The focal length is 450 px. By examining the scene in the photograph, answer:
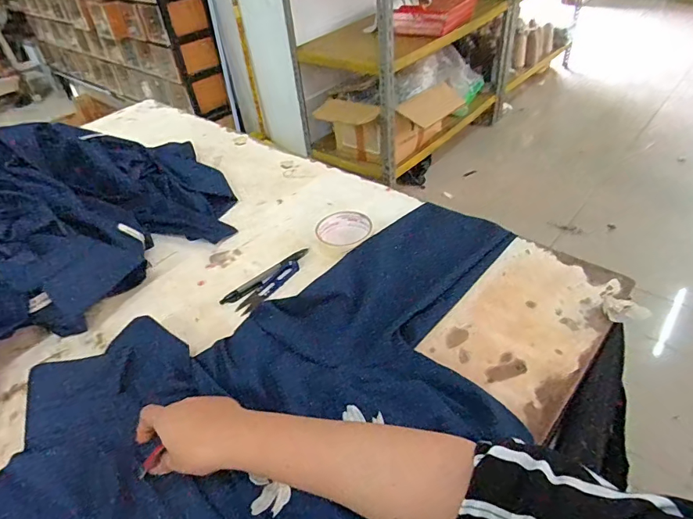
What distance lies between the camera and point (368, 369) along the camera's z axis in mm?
461

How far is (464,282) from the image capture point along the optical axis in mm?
544

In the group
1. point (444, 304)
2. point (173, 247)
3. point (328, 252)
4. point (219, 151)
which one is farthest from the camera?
point (219, 151)

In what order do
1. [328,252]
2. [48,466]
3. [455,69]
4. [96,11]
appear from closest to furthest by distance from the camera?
[48,466] < [328,252] < [455,69] < [96,11]

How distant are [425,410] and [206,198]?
52.2 centimetres

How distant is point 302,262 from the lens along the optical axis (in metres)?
0.620

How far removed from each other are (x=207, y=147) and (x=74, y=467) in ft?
2.199

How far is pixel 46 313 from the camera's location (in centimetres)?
54.9

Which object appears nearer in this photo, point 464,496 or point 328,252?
point 464,496

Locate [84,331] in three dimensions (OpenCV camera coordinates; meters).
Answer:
(-0.341, 0.093, 0.578)

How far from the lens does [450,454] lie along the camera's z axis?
31.7cm

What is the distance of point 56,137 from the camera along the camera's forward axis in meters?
0.668

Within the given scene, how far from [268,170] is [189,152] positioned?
0.523 ft

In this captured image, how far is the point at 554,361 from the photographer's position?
469 millimetres

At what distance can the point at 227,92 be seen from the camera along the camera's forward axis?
88.29 inches

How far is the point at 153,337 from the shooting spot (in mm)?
518

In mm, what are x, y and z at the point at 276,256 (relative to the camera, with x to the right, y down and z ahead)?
(-101, -4, 639)

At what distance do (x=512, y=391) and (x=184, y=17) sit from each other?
85.41 inches

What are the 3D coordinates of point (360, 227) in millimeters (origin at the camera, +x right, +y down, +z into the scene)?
(22, -48, 664)

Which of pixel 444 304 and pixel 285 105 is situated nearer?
pixel 444 304

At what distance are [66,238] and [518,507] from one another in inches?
22.91

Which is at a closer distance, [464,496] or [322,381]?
[464,496]

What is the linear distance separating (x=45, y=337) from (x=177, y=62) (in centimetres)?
187.3
